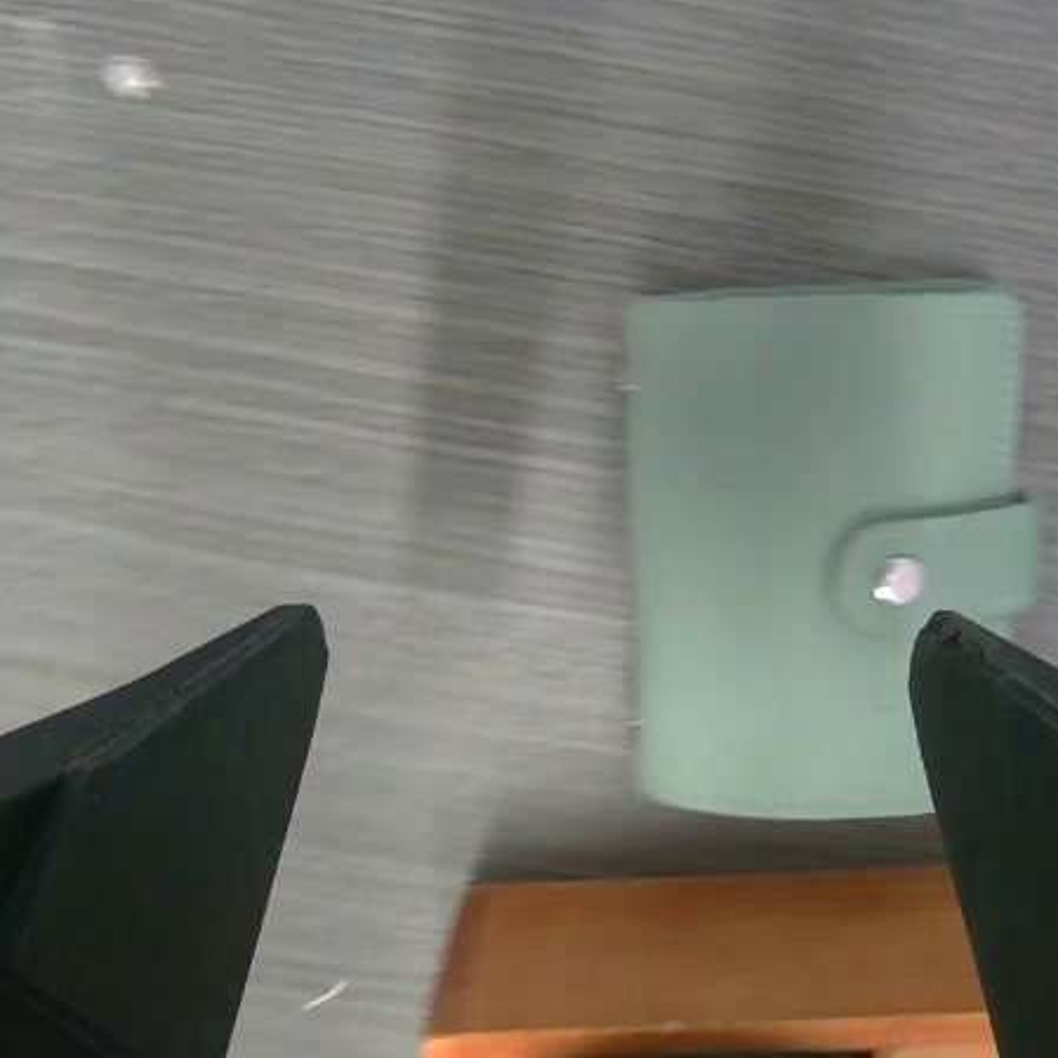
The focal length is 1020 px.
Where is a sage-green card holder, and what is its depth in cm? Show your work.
Pixel: (830, 517)
Opposite edges: (825, 289), (841, 816)
Size in pixels = √((841 - 825)² + (816 - 289)²) = 527 px
True size ≈ 10.5 cm
Distance = focal length × true size / size in pixels = 1020 × 10.5 / 527 = 20.3 cm
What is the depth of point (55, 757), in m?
0.089
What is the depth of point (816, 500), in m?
0.195
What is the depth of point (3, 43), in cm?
19.8
